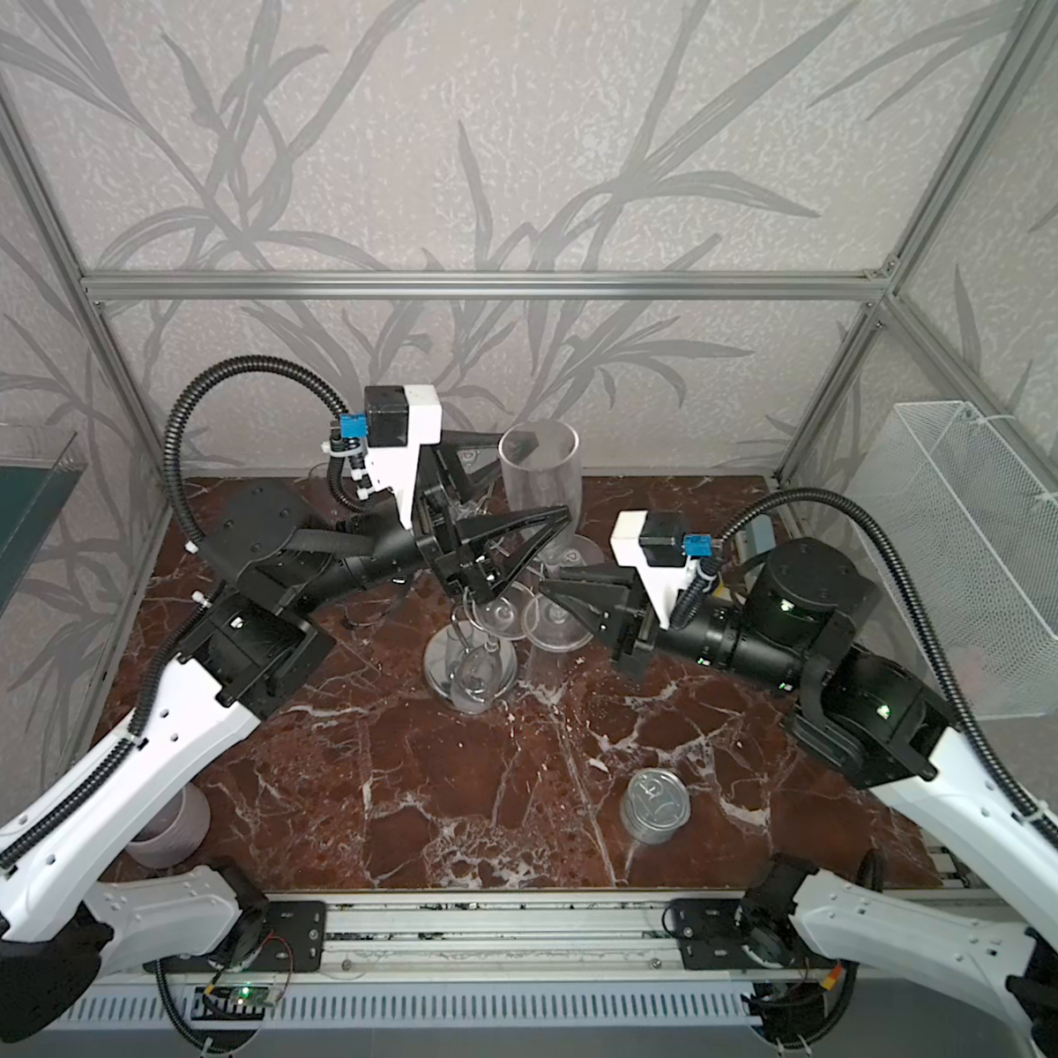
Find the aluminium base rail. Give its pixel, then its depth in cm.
(474, 964), 74.2 cm
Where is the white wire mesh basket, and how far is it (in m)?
(1031, 612), 0.616 m
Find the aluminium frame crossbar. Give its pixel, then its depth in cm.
(95, 286), 95.9 cm
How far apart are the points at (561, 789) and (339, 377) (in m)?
0.742
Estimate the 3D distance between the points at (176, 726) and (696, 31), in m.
0.906
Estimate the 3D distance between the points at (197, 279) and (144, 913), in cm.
82.0
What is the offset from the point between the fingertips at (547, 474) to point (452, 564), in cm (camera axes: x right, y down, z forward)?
-6.8, 6.3, -3.5
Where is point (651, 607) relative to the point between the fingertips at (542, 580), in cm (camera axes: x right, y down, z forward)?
6.9, 1.4, -7.6
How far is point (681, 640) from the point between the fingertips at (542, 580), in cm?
12.2
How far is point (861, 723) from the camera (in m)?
0.429
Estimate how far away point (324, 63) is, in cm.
77.2
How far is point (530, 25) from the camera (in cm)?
74.5
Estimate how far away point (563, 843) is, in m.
0.823
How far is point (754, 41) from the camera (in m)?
0.763
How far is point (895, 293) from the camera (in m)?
0.962
